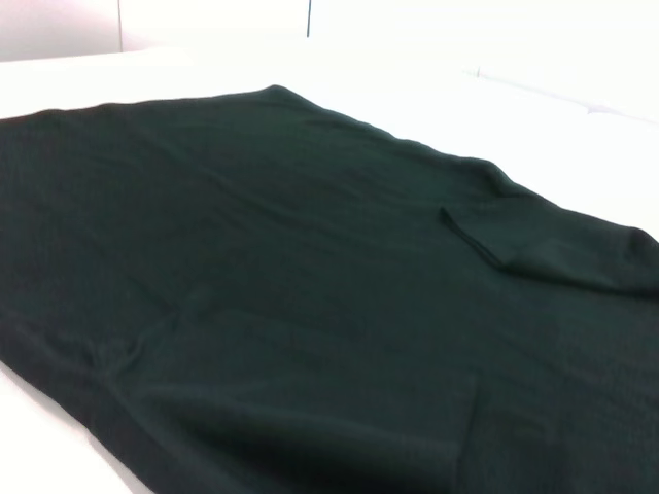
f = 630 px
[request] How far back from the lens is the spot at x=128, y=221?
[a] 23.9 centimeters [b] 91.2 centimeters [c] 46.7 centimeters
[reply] c
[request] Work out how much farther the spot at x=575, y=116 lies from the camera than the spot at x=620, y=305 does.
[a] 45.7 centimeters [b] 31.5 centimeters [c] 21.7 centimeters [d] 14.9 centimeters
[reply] a
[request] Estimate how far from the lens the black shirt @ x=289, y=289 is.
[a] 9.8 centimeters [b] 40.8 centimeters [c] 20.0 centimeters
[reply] b
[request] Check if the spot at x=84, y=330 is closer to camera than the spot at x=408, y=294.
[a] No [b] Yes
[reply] b
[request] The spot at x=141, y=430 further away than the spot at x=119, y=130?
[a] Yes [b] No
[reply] b
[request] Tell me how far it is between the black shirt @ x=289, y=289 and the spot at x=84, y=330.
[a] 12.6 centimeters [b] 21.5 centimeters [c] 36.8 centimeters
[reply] a
